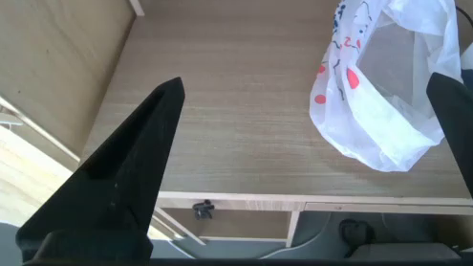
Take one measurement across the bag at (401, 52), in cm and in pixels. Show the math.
Actual size ≈ 20.2 cm
Endpoints: (333, 32), (460, 69)
Size in the image = sqrt((460 - 333)^2 + (69 - 32)^2) = 132 px
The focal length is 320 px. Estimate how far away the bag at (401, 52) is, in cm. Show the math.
Distance from the camera = focal length * actual size / size in the image = 320 * 20.2 / 132 = 49.0 cm
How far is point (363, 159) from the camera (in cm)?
38.9
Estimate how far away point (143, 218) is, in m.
0.093
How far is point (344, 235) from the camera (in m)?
1.011
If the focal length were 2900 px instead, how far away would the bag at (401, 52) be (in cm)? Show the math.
Distance from the camera = focal length * actual size / size in the image = 2900 * 20.2 / 132 = 443.8 cm
